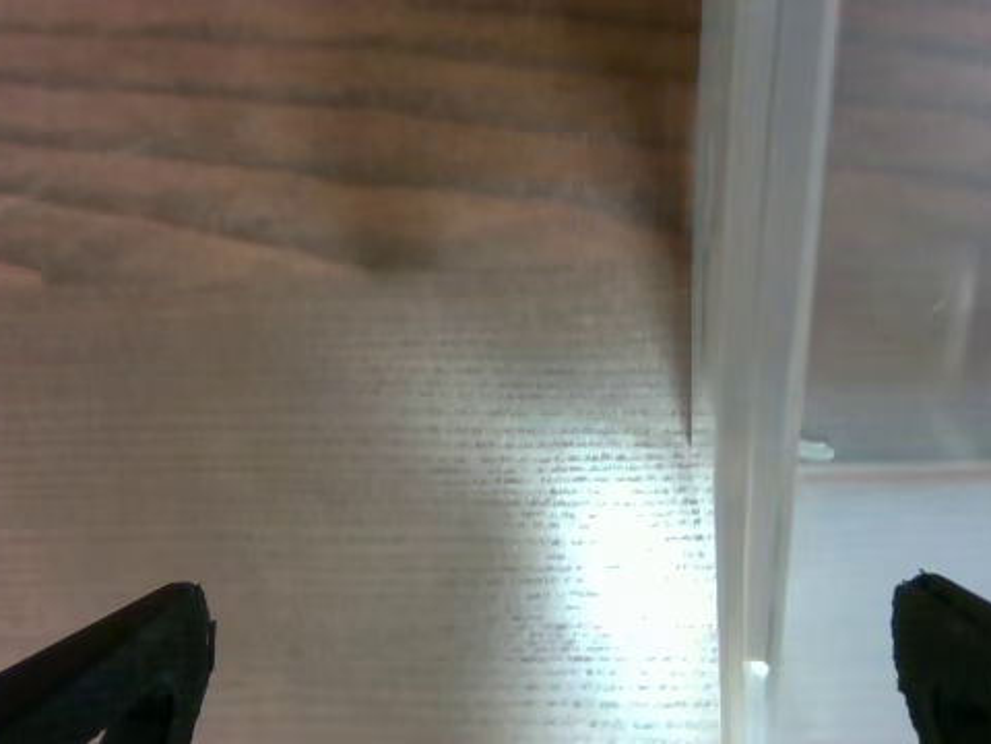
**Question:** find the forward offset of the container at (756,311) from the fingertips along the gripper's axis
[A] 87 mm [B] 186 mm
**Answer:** A

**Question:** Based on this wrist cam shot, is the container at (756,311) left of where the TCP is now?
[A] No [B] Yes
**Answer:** A

